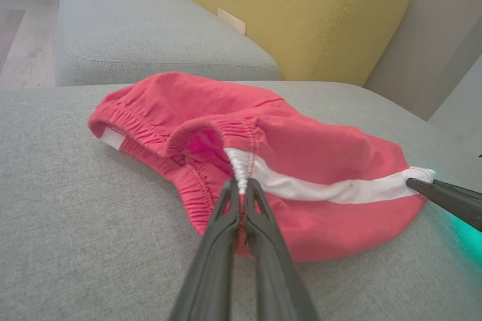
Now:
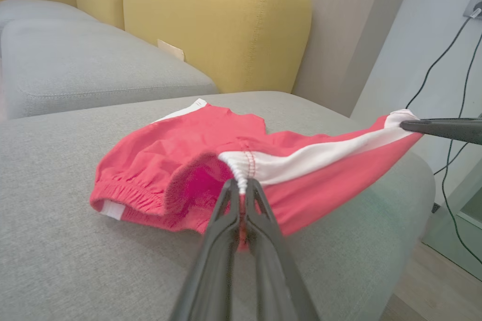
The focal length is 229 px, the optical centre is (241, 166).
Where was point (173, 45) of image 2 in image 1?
[235, 15]
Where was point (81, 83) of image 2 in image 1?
[135, 50]
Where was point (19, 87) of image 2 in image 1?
[70, 47]
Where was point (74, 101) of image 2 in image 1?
[125, 70]
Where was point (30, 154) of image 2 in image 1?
[64, 145]
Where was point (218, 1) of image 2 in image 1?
out of view
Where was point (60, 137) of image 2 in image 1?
hidden
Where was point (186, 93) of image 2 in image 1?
[246, 74]
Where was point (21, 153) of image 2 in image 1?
[54, 142]
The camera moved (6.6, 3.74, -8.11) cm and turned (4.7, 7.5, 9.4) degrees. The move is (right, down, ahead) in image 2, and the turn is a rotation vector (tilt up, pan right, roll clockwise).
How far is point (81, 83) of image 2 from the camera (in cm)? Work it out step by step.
In image 1: (135, 50)
Lens distortion: small
Corrected for the turn = (135, 50) rotated by (-4.7, -7.5, -9.4) degrees = (83, 87)
Parallax in y = 87 − 83 = 4 px, too small to triangulate
Estimated depth ≈ 54.2 cm
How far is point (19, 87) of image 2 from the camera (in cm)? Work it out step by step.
In image 1: (70, 47)
Lens distortion: too large to triangulate
Estimated depth ≈ 50.1 cm
